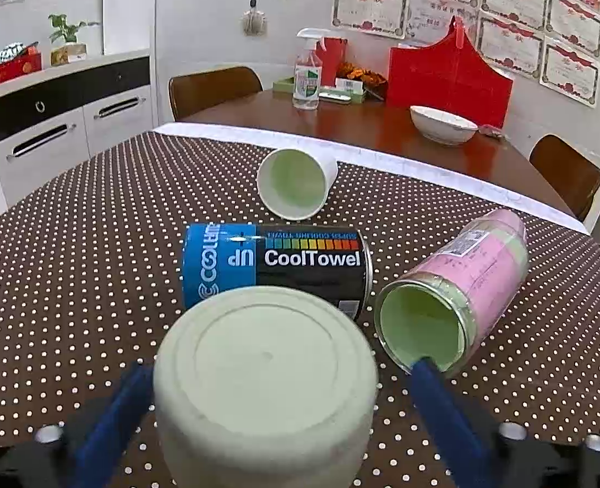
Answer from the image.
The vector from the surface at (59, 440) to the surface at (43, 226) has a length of 34.3 cm.
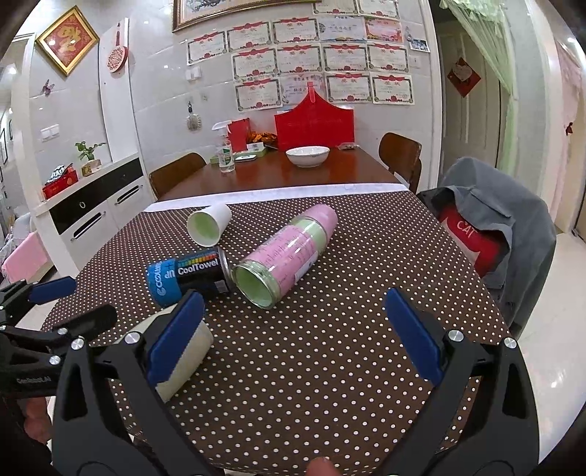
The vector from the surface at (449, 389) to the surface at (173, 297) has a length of 30.3 cm.
